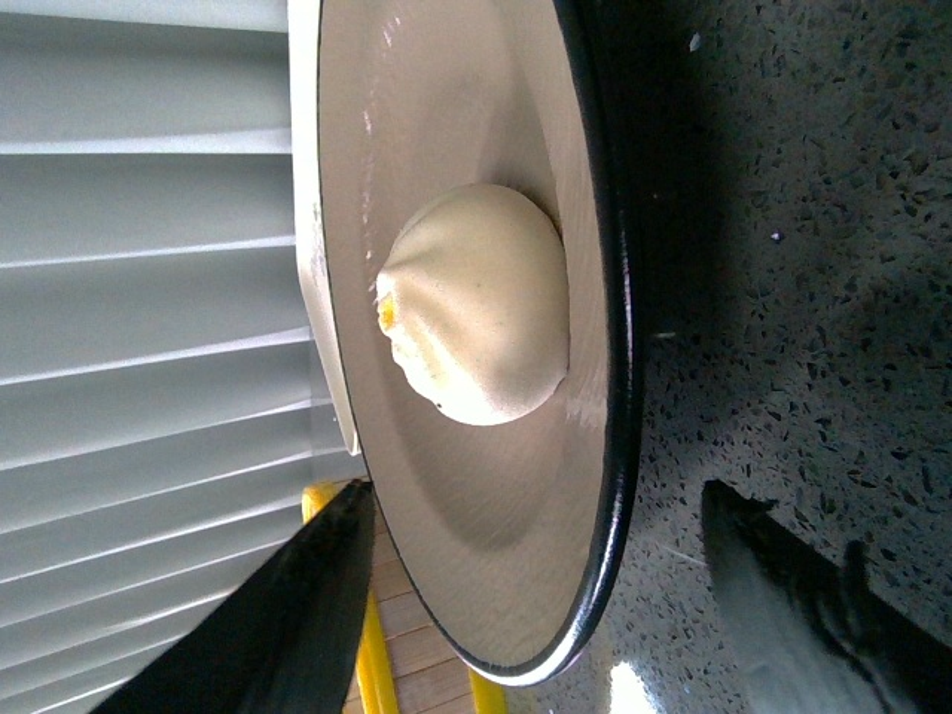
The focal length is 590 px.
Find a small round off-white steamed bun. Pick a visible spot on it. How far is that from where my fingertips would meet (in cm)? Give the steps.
Where the fingertips would meet: at (522, 497), depth: about 10.0 cm
Small round off-white steamed bun: at (470, 281), depth: about 12.5 cm
Ahead = object depth - fingertip depth = 12.5 - 10.0 = 2.5 cm
Right of the fingertips: about -0.9 cm
Down from the fingertips: about -4.0 cm
Total distance = sqrt(ahead^2 + right^2 + down^2) = sqrt(2.5^2 + (-0.9)^2 + (-4.0)^2) = 4.8 cm
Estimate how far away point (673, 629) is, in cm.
15.8
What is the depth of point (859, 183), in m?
0.094
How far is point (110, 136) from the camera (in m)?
0.492
